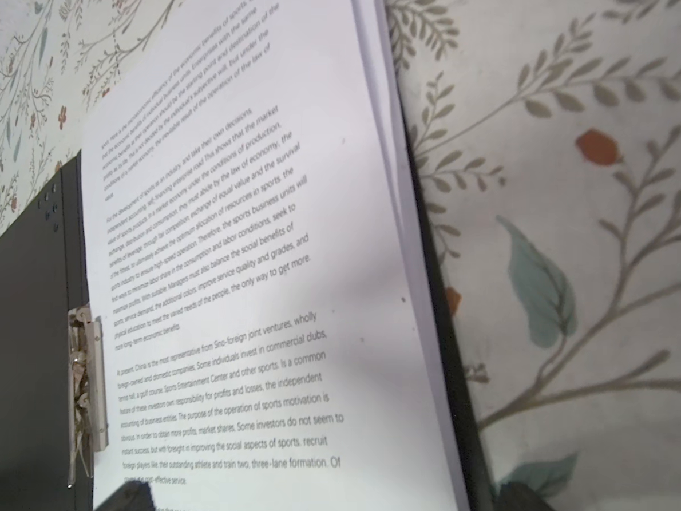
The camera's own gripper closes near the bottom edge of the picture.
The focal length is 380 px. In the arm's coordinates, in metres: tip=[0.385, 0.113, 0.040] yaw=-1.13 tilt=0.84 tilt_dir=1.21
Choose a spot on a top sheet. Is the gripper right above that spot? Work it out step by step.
Top sheet: pixel (244, 308)
Where the gripper would land: (371, 474)
Error right in the image: about -0.056 m
Error up in the image: about 0.047 m
Image right, in the arm's axes = (cos(yaw), sin(yaw)) = (cos(-1.13), sin(-1.13)) = (0.427, -0.904)
Image up, in the arm's axes = (-sin(yaw), cos(yaw)) = (0.904, 0.427)
Move = error right * image right + error up * image up = -0.056 * (0.427, -0.904) + 0.047 * (0.904, 0.427) = (0.019, 0.071) m
Goal = tip + move = (0.385, 0.113) + (0.019, 0.071) = (0.404, 0.184) m
Length of the move = sqrt(0.019^2 + 0.071^2) = 0.073 m
Lined up (within 0.02 m)? 0.073 >= 0.02, so no
